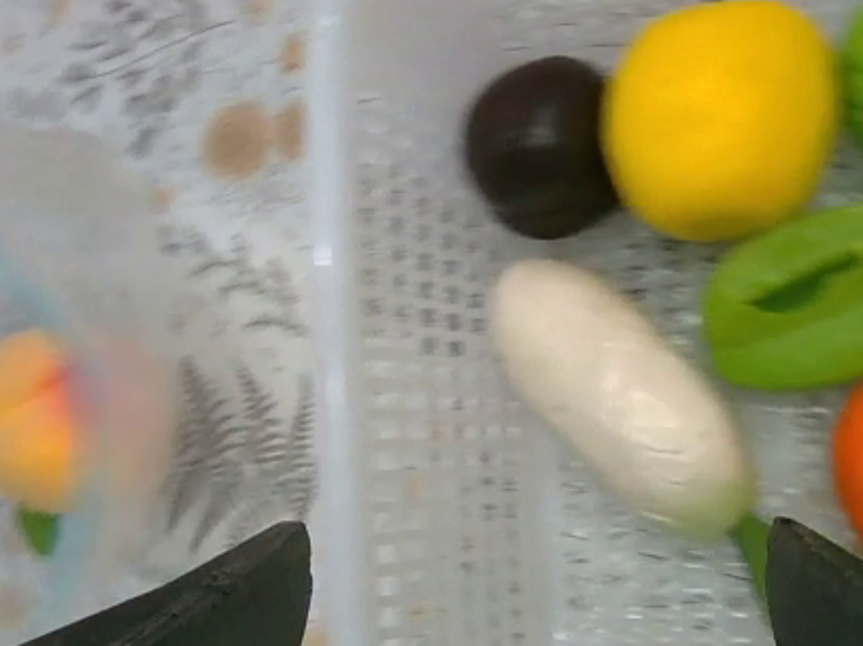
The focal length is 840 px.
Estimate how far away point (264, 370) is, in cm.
40.5
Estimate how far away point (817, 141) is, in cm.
26.3
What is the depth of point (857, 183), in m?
0.312
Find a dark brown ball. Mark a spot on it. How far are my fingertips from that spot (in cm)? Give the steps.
Where the fingertips would meet: at (537, 544), depth ≈ 14.9 cm
Dark brown ball: at (538, 141), depth ≈ 29.0 cm
Ahead = object depth - fingertip depth = 29.0 - 14.9 = 14.1 cm
Right of the fingertips ≈ -0.1 cm
Down from the fingertips ≈ -12.2 cm
Total distance = sqrt(ahead^2 + right^2 + down^2) = sqrt(14.1^2 + (-0.1)^2 + (-12.2)^2) = 18.6 cm
